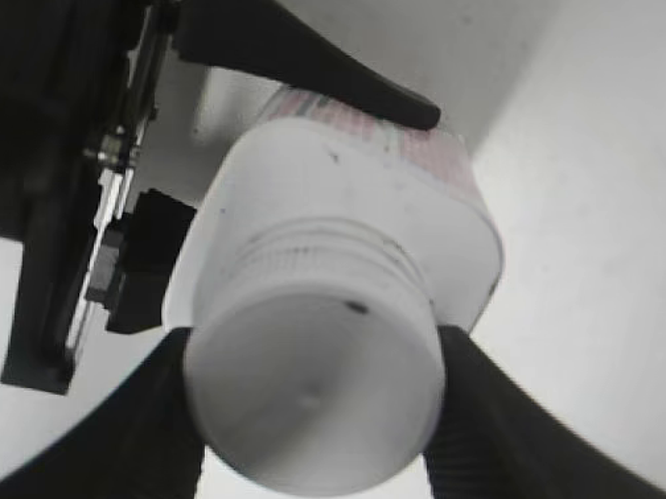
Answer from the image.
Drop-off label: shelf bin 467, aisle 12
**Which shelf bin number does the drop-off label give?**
Shelf bin 467

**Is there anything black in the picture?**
Yes, the gripper parts are black.

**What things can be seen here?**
A white bottle with a round lid and a partly visible label, black gripper parts with a metal rod, and a pale surface.

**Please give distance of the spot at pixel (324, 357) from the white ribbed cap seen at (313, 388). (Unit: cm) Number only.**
0.5

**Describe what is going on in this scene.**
A white plastic bottle with a round white lid is seen up close, with its lid facing the camera. Black gripper parts surround it, and a plain pale surface lies behind it.

